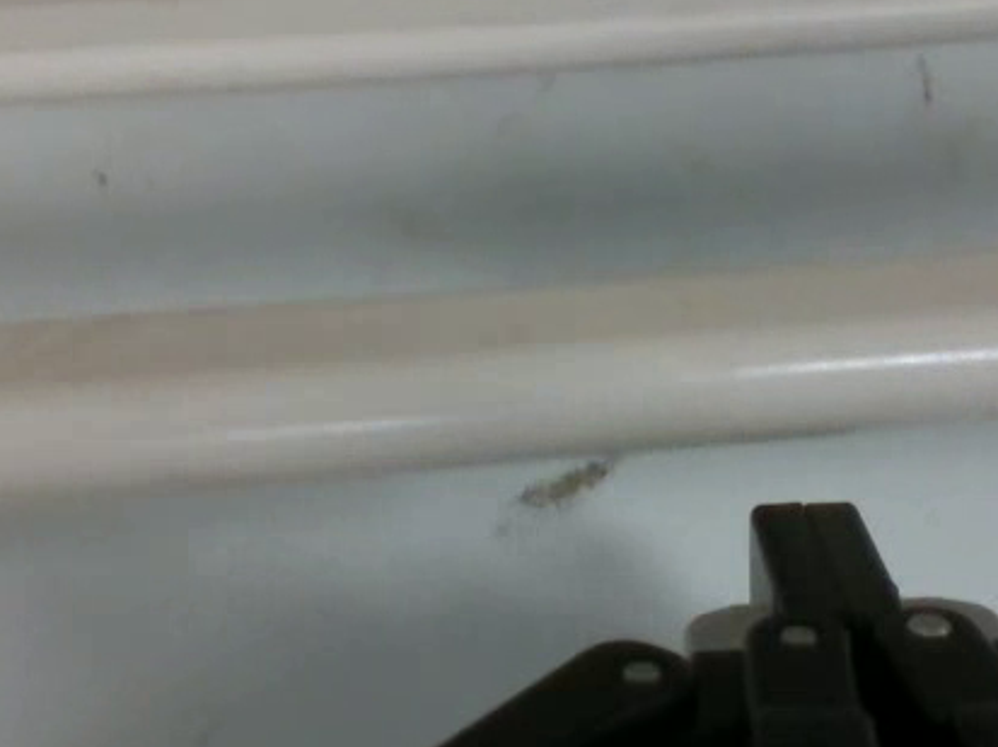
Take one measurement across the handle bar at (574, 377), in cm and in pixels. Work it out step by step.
Real size ≈ 1.6 cm
Edges: (568, 291), (580, 450)
Apparent size = sqrt((580 - 568)^2 + (450 - 291)^2) = 159 px
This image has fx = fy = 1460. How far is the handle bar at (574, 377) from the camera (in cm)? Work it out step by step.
Depth = focal length * real size / apparent size = 1460 * 1.6 / 159 = 14.7 cm
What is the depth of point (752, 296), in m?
0.143
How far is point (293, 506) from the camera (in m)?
0.264
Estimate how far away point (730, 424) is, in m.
0.144
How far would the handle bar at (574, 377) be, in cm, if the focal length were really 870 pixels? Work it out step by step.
Depth = focal length * real size / apparent size = 870 * 1.6 / 159 = 8.8 cm
